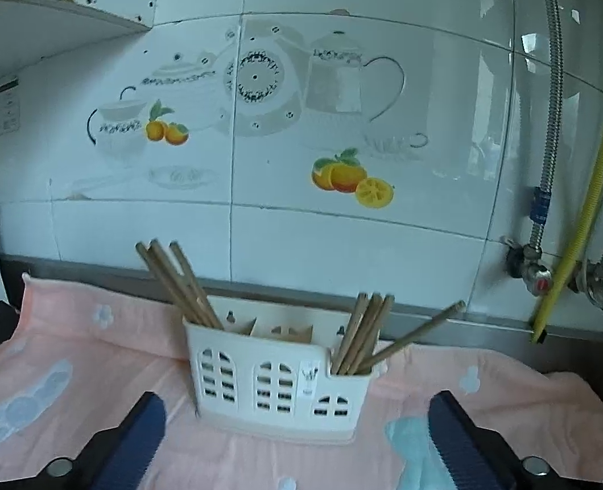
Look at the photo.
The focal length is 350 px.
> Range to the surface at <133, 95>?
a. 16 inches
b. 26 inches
a
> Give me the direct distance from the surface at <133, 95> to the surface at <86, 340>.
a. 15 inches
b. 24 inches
a
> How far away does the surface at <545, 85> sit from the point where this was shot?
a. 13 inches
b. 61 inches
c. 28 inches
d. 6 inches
a
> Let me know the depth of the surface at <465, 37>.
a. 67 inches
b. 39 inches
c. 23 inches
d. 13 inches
d
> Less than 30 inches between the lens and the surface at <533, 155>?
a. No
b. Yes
b
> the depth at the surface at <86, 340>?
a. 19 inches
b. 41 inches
a
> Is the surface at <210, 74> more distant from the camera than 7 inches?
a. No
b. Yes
b
